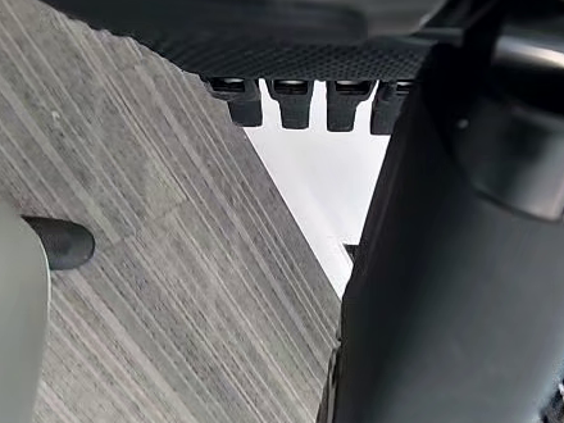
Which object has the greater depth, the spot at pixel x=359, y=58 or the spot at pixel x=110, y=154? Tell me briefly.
The spot at pixel x=110, y=154 is more distant.
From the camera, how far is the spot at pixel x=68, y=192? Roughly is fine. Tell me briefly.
Approximately 23 inches.
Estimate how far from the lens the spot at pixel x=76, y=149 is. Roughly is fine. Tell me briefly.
The spot at pixel x=76, y=149 sits about 23 inches away.
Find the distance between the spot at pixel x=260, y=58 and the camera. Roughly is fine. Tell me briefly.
The spot at pixel x=260, y=58 sits about 3 inches away.
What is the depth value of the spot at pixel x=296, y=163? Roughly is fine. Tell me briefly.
Estimated at 25 inches.
